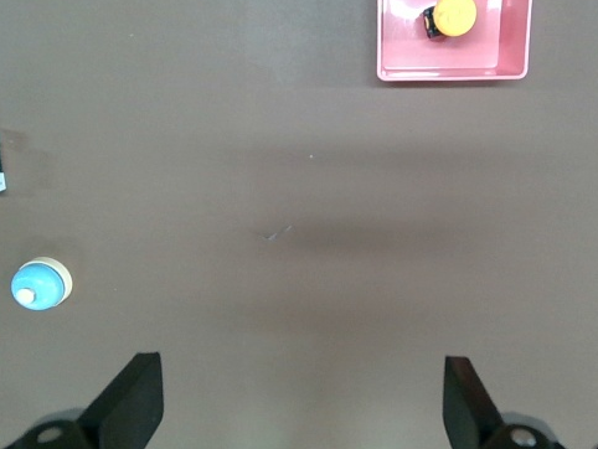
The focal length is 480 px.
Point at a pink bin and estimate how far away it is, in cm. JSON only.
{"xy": [491, 52], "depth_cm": 51.7}
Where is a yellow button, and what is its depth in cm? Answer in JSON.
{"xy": [455, 9], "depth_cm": 43.4}
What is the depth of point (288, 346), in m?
0.615
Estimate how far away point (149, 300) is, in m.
0.603
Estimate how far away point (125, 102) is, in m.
0.540
